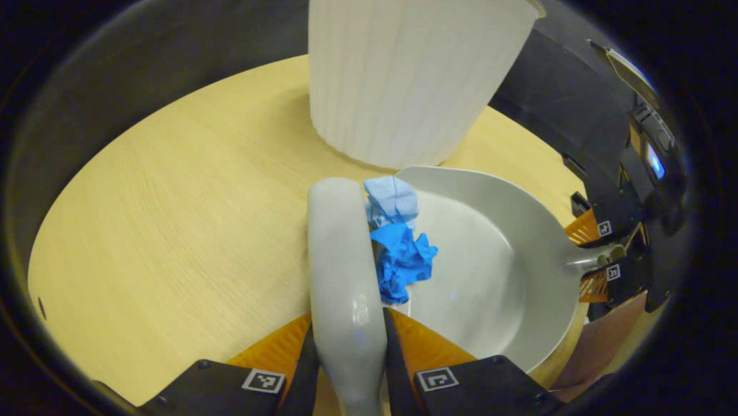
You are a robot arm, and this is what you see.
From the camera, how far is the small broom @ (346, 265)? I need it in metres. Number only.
0.108
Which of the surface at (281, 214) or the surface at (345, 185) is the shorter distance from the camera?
surface at (345, 185)
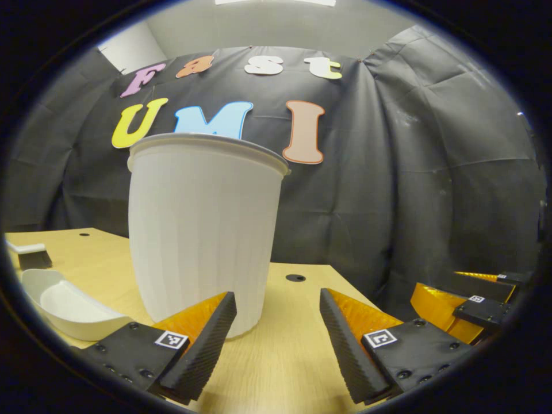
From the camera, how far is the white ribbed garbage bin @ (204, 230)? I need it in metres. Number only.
0.177
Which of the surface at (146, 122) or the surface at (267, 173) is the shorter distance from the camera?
surface at (267, 173)
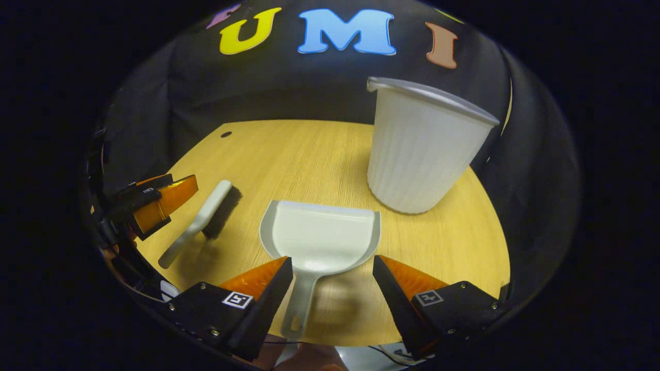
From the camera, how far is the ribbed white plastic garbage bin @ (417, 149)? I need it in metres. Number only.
0.182
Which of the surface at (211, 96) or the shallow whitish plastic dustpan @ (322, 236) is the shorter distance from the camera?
shallow whitish plastic dustpan @ (322, 236)
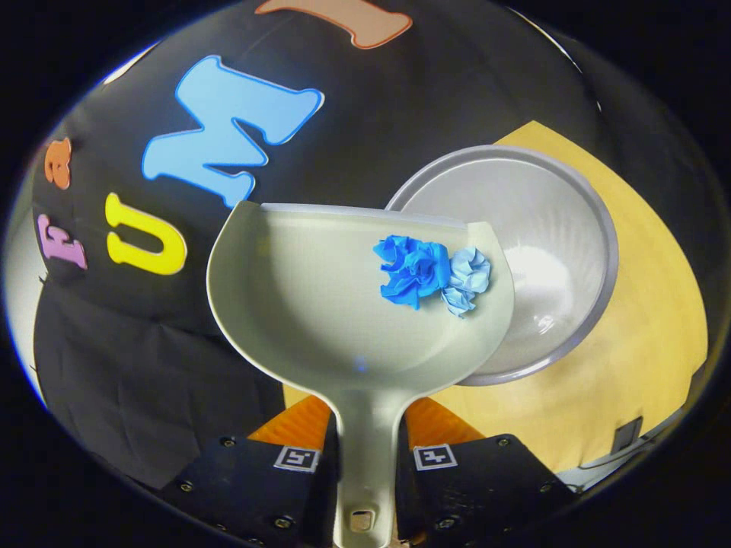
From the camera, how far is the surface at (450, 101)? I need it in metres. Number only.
0.338
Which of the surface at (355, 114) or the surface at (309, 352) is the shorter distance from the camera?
surface at (309, 352)
